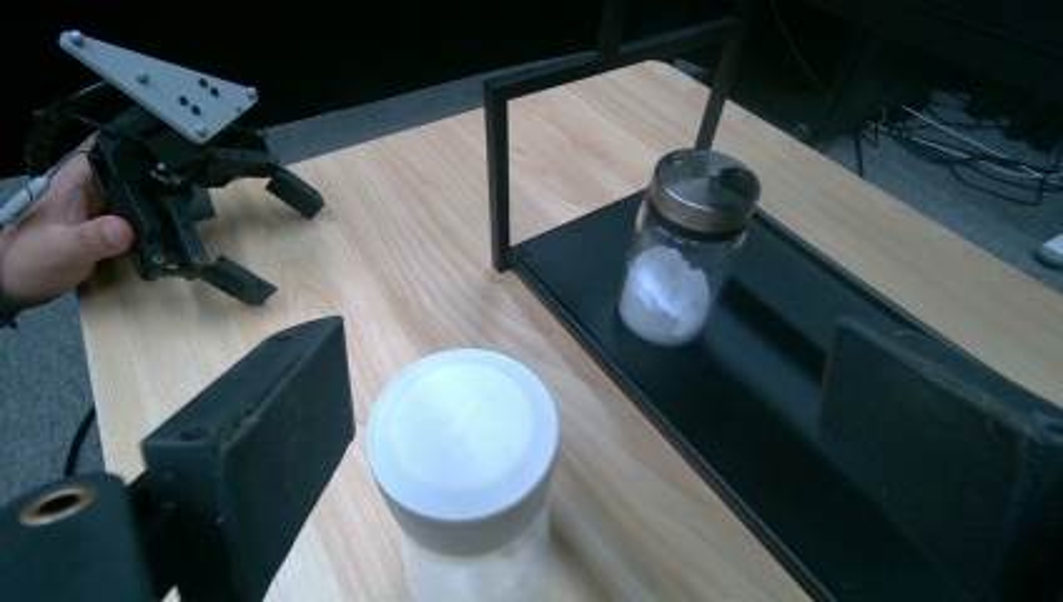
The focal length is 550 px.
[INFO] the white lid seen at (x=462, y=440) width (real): 2.0 inches.
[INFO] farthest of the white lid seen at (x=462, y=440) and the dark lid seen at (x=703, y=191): The dark lid.
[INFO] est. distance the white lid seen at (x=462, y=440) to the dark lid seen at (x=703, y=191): 6.7 inches.
